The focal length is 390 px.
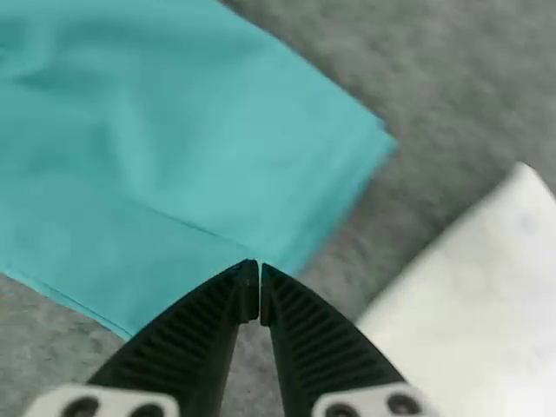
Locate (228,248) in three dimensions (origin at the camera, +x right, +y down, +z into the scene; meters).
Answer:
(-0.023, 0.022, 0.202)

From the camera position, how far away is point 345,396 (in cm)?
7.3

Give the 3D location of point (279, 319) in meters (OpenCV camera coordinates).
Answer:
(0.001, 0.030, 0.105)

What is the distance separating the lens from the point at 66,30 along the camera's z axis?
173mm

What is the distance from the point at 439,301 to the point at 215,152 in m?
0.140

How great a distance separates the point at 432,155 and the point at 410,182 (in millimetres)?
18

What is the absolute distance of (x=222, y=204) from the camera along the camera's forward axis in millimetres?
197

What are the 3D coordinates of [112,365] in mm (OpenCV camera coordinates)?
(-34, 34, 83)

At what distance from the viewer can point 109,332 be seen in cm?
20.7

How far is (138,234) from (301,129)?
96 mm

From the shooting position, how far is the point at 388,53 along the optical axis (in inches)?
7.59

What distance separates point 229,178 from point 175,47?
6.5 cm

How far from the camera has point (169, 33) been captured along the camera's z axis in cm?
18.0

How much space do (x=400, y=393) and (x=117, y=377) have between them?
0.182 feet

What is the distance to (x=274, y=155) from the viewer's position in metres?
0.195

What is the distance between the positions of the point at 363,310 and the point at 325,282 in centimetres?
2.8

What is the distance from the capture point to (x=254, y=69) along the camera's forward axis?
187mm

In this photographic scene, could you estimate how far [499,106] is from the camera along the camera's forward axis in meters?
0.204
